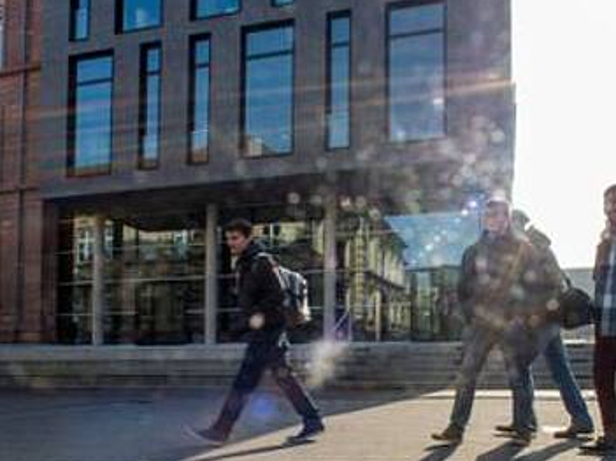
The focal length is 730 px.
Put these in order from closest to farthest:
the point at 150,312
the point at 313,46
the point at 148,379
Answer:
the point at 148,379 < the point at 313,46 < the point at 150,312

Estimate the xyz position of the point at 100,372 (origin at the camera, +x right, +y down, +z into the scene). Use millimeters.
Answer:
(-4537, 3167, 16471)

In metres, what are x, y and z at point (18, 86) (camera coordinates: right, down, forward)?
(-9.39, -4.67, 25.07)

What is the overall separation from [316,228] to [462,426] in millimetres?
16030

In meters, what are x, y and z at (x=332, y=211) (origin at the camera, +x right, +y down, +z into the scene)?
(0.75, -0.54, 21.07)

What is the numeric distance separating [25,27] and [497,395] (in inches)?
825

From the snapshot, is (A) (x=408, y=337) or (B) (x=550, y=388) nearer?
(B) (x=550, y=388)

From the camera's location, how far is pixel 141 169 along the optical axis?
20.9 m

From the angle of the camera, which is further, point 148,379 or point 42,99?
point 42,99

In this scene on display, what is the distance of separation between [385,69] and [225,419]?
45.9 feet

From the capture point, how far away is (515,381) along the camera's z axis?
5761 millimetres

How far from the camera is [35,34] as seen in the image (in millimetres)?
25040

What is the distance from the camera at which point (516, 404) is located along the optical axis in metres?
5.78

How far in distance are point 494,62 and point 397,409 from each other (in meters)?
11.3

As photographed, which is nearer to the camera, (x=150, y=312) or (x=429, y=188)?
(x=429, y=188)

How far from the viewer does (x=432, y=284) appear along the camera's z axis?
20777mm

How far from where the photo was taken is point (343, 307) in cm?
2110

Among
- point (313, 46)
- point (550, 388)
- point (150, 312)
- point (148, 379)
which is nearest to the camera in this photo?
point (550, 388)

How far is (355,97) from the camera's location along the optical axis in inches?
742

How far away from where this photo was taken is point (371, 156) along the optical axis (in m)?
18.4

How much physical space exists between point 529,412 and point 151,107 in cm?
1732

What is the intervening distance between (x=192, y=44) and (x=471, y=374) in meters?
17.1

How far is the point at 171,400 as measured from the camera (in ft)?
38.1
